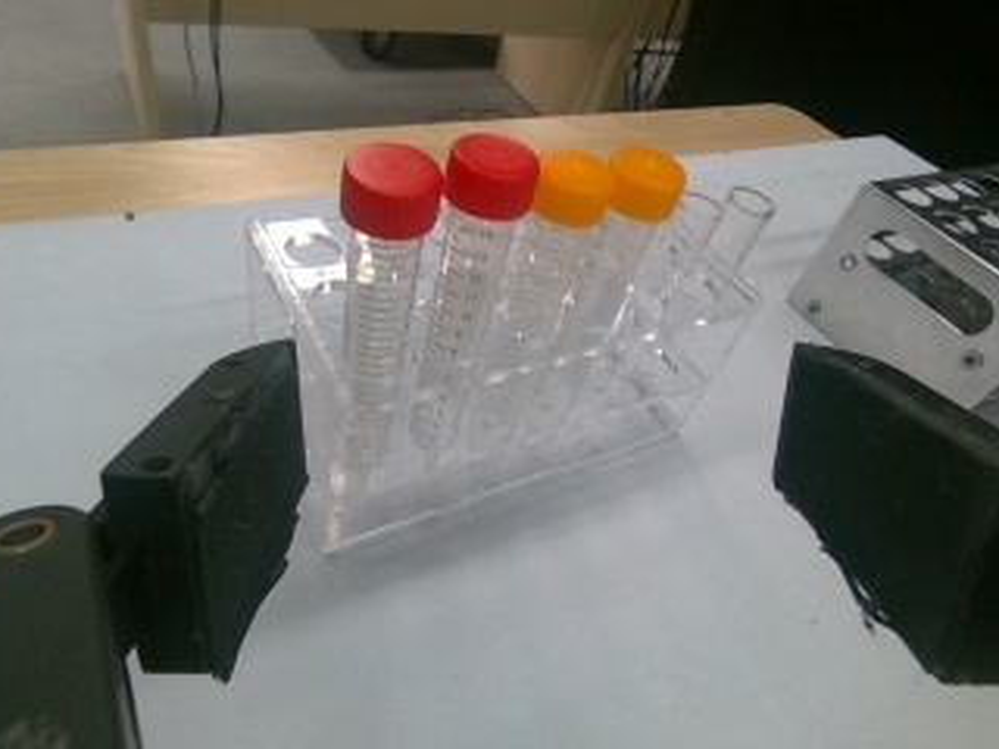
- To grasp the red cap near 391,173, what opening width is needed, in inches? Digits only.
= 0.8
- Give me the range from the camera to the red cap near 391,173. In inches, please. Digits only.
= 5.4
